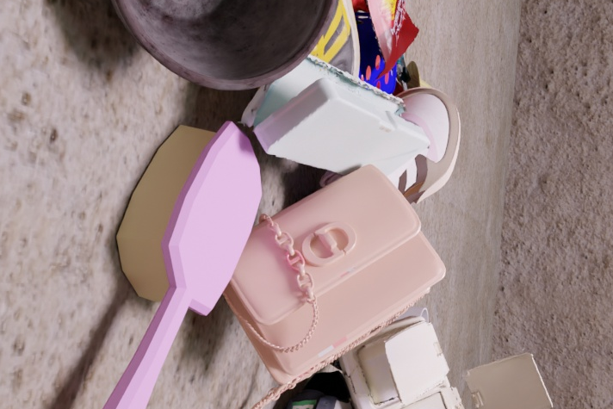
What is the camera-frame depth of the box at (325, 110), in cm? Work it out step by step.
Opposite edges: (260, 89), (411, 164)
Actual span parallel to the image plane: about 13.2 cm
Apparent span = sqrt((411 - 260)^2 + (164 - 89)^2) = 169 px
Focal length: about 790 px
Distance from the camera = focal length * actual span / apparent span = 790 * 13.2 / 169 = 61.7 cm
